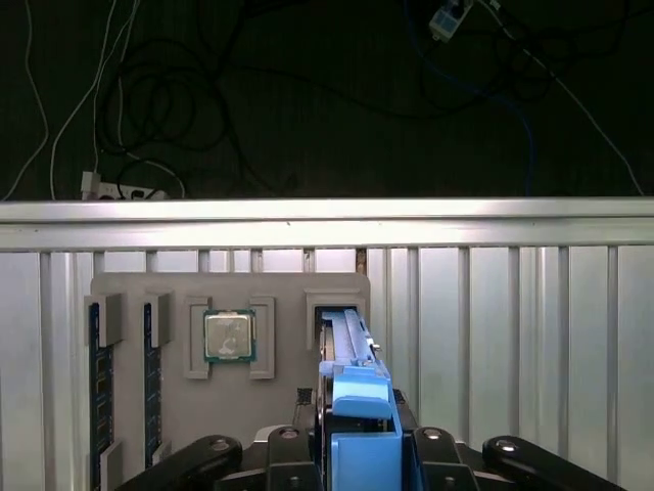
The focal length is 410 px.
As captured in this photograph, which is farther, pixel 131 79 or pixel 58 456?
pixel 131 79

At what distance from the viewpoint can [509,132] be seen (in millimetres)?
1157

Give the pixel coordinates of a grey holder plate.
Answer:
(276, 398)

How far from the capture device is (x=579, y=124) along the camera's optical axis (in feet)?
3.817

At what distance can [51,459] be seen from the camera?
1.002 feet

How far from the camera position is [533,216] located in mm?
312

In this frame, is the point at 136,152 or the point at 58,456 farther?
the point at 136,152

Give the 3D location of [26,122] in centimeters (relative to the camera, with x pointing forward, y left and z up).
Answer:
(112.5, 84.8, 36.2)

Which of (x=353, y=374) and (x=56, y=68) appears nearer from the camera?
(x=353, y=374)

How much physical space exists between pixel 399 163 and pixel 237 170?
456mm

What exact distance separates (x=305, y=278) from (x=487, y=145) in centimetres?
103.0

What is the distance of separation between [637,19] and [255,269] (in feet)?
4.757

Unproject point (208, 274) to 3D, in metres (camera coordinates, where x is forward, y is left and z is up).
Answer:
(0.299, 0.088, -0.018)

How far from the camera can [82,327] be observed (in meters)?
0.305

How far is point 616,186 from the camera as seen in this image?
46.06 inches

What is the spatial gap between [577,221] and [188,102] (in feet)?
3.531

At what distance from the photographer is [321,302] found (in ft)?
0.894

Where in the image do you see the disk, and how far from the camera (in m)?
(345, 344), 0.189 m

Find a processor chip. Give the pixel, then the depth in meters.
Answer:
(230, 336), 0.287 meters

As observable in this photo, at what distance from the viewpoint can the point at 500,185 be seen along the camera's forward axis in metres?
1.159
